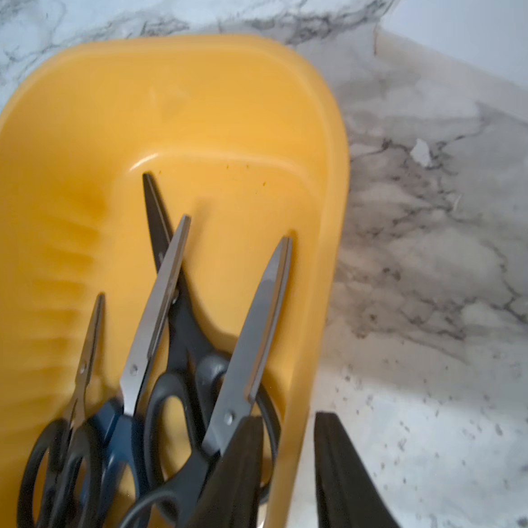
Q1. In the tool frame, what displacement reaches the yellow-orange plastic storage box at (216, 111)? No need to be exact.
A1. Move 3 cm to the left, 8 cm up and 10 cm forward.

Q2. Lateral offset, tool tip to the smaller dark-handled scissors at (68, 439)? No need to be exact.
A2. About 11 cm to the left.

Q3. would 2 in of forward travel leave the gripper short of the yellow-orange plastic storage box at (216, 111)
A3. Yes.

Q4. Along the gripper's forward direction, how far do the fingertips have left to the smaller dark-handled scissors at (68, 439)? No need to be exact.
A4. 4 cm ahead.

